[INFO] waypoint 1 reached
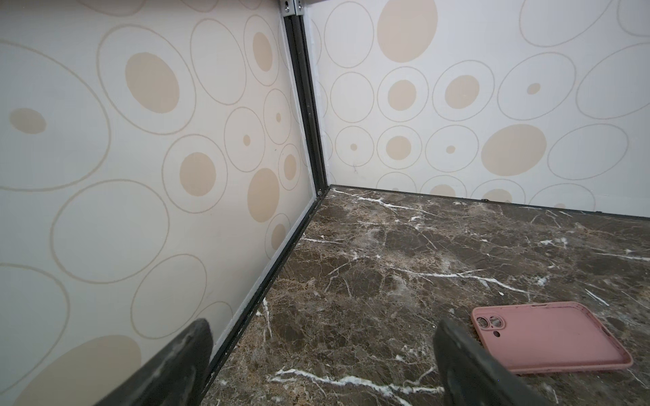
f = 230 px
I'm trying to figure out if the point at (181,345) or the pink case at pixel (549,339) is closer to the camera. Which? the point at (181,345)
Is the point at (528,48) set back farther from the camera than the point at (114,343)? yes
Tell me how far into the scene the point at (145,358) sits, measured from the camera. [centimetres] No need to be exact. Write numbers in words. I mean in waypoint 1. twenty-nine centimetres
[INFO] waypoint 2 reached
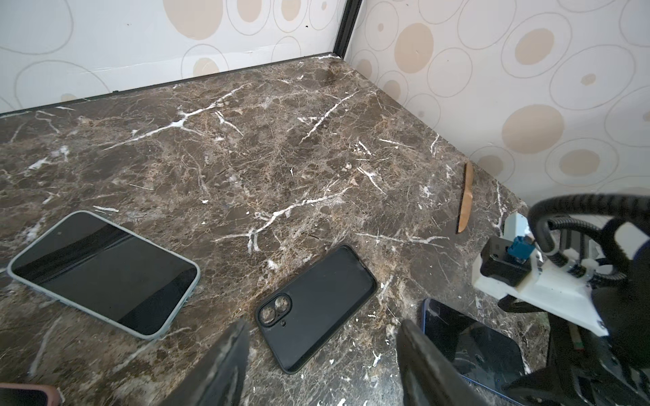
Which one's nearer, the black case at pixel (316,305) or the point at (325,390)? the point at (325,390)
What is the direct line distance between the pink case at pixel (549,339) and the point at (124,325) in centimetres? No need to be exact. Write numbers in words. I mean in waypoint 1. fifty-two centimetres
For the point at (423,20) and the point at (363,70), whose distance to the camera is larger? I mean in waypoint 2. the point at (363,70)
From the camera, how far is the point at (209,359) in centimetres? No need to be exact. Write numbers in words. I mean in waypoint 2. seven centimetres
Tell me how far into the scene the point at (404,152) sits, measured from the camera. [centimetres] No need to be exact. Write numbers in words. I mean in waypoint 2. forty-nine centimetres
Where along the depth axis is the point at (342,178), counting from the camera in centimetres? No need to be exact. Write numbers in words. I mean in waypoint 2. forty centimetres
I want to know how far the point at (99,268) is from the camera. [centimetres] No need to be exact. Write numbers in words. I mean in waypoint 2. twenty-three centimetres
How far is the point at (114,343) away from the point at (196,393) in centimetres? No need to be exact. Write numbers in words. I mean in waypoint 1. twenty-six centimetres
